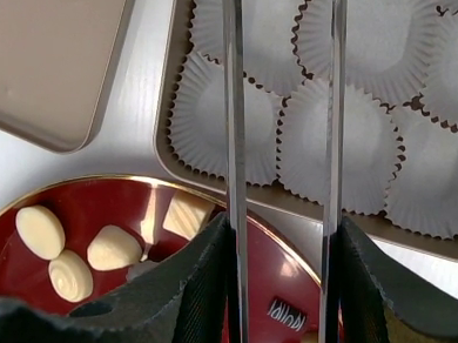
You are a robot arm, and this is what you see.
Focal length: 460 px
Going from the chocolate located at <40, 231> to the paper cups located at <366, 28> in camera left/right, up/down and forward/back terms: 21.0cm right, 11.9cm up and 5.4cm back.
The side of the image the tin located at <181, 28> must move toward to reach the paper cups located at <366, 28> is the right.
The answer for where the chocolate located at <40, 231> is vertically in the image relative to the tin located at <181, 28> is down.
